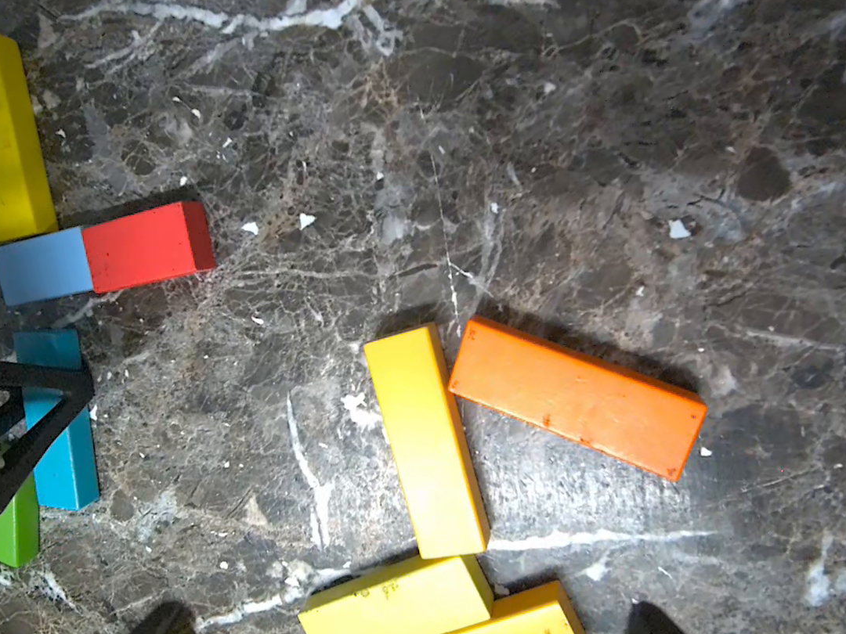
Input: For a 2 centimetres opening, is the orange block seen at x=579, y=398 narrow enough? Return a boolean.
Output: false
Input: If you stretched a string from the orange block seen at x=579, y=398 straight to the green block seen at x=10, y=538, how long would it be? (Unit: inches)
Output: 12.3 inches
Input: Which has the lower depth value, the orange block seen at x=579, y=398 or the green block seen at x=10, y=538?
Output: the orange block
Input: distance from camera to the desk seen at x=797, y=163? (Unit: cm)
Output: 17.5 centimetres
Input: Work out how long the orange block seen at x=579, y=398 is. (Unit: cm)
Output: 8.8 centimetres
